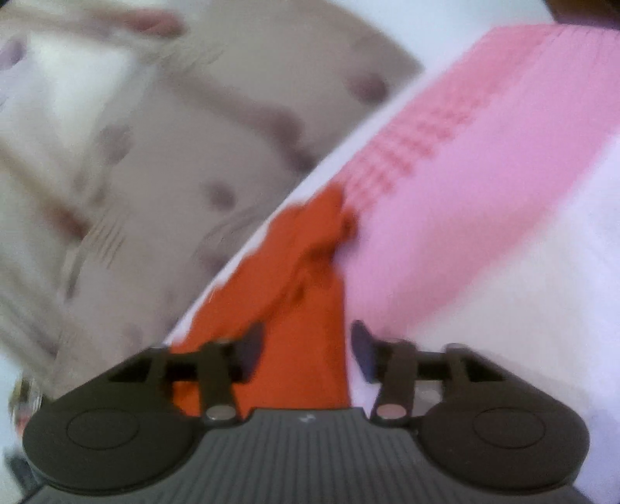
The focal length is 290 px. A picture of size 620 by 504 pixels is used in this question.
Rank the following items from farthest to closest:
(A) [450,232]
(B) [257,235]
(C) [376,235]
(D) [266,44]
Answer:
1. (B) [257,235]
2. (D) [266,44]
3. (C) [376,235]
4. (A) [450,232]

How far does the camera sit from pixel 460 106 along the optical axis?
25.6 centimetres

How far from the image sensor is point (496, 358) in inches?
4.58

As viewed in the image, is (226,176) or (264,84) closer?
(264,84)

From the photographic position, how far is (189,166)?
1.499 feet

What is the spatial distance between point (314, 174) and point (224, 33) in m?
0.277

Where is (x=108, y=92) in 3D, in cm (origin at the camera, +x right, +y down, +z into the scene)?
(-34.2, -29.0, 35.4)

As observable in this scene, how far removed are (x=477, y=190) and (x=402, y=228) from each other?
73 millimetres

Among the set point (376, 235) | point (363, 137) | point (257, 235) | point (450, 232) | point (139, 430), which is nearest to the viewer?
point (139, 430)

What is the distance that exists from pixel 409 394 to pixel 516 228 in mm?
141

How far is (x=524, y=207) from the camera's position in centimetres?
14.4

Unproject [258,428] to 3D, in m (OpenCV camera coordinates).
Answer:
(-0.010, 0.035, 0.051)

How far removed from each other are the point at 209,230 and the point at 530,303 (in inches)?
20.51

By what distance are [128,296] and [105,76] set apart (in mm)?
508

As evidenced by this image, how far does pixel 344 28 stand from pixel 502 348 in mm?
446

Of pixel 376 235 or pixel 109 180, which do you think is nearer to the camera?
pixel 376 235

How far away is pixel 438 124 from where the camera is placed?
10.76 inches

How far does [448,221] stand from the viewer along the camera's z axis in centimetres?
19.5

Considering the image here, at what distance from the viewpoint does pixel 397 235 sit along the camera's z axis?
23.5cm

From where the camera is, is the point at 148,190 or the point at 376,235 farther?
the point at 148,190

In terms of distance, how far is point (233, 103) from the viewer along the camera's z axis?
0.367 metres

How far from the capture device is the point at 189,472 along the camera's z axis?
3.7cm

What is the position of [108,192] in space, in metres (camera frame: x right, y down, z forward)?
(-0.388, -0.131, 0.463)
